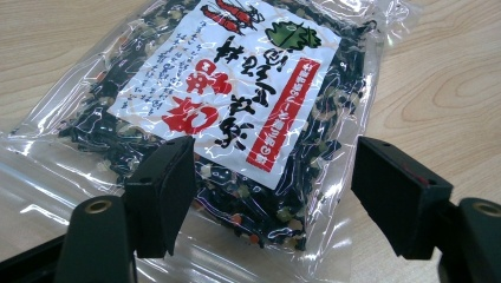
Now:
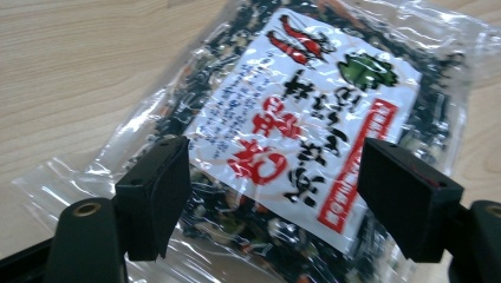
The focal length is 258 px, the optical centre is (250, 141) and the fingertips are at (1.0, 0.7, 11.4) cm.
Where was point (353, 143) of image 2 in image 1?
[280, 94]
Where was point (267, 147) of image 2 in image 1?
[200, 103]
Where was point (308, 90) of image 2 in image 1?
[239, 52]
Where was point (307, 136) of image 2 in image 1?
[238, 91]
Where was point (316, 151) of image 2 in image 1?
[246, 103]
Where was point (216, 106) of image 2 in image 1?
[151, 69]
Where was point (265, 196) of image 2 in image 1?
[197, 144]
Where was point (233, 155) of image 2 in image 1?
[166, 112]
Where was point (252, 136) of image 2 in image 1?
[185, 94]
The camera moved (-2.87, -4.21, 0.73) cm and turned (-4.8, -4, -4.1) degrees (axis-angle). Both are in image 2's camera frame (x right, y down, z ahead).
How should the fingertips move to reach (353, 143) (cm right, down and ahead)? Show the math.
In image 1: (280, 94)
Lens distortion: small
With the camera's turn undone = (280, 94) rotated by (4.8, 4, 4.1) degrees = (303, 74)
Shift in y = 74 - 143 = -69 px
Pixels from centre = 74 - 141 = -67 px
Depth = (focal length * move down - pixels from centre * move ahead) / shift = (258 * (-4.21) - (-67) * 0.73) / (-69) = (-1086.18 - (-48.91)) / (-69) = -1037.27 / (-69) = 15.0 cm
Right of the camera = (x - centre x) * depth / focal length = (353 - 250) * 15.0 / 258 = 6.0 cm
Down from the camera = (y - centre y) * depth / focal length = (143 - 141) * 15.0 / 258 = 0.1 cm
Offset = (right, down, depth) - fingertips = (6.0, 0.1, 15.0) - (1.0, 0.7, 11.4) = (5.0, -0.6, 3.6) cm
Between the fingers? no
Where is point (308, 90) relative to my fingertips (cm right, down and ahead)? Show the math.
In image 1: (239, 52)
Lens distortion: small
With the camera's turn undone = (239, 52) rotated by (4.8, 4, 4.1) degrees = (264, 27)
Shift in y = 27 - 90 = -63 px
Pixels from centre = 27 - 141 = -114 px
Depth = (focal length * move down - pixels from centre * move ahead) / shift = (258 * (-4.21) - (-114) * 0.73) / (-63) = (-1086.18 - (-83.22)) / (-63) = -1002.96 / (-63) = 15.9 cm
Right of the camera = (x - centre x) * depth / focal length = (308 - 250) * 15.9 / 258 = 3.6 cm
Down from the camera = (y - centre y) * depth / focal length = (90 - 141) * 15.9 / 258 = -3.1 cm
Offset = (right, down, depth) - fingertips = (3.6, -3.1, 15.9) - (1.0, 0.7, 11.4) = (2.6, -3.8, 4.5) cm
Between the fingers? no
